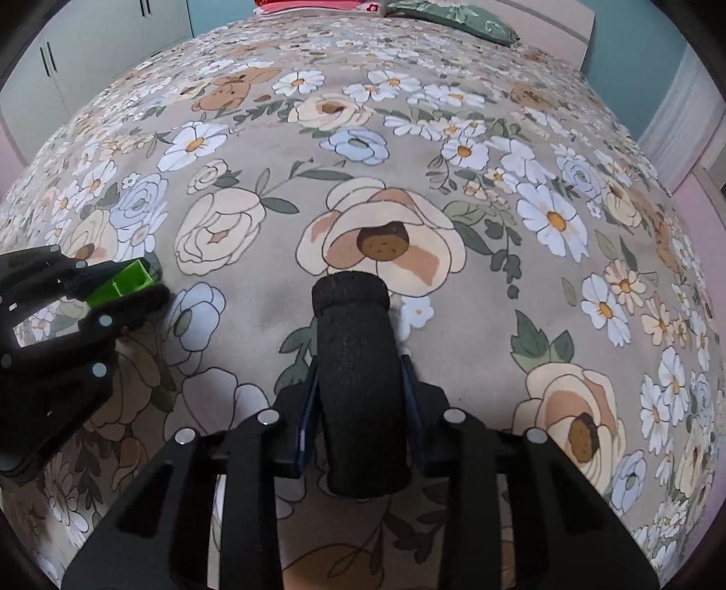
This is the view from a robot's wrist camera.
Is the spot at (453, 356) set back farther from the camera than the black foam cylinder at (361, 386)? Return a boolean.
true
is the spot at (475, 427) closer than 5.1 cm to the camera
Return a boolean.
false
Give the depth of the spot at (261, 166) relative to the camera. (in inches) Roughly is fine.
It's about 7 in away.
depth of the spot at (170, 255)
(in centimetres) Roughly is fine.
Its depth is about 14 cm.
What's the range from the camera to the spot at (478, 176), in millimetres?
Its depth is about 185 mm.
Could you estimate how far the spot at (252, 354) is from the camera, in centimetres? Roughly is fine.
The camera is 12 cm from the spot at (252, 354).
